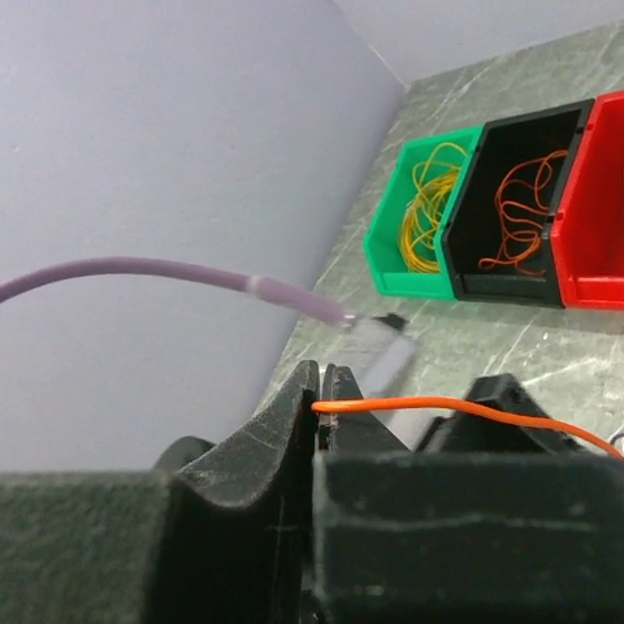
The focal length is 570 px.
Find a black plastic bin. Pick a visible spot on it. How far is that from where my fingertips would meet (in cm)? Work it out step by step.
Where the fingertips would meet: pixel (326, 380), depth ≈ 14.9 cm
Black plastic bin: pixel (519, 139), depth ≈ 56.4 cm
Ahead = object depth − fingertip depth = 56.4 − 14.9 = 41.5 cm
Right of the fingertips ≈ 17.8 cm
Down from the fingertips ≈ -18.9 cm
Total distance = √(ahead² + right² + down²) = √(41.5² + 17.8² + (-18.9)²) = 49.0 cm
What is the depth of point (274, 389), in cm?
79.8
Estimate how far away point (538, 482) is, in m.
0.03
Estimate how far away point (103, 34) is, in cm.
65.5
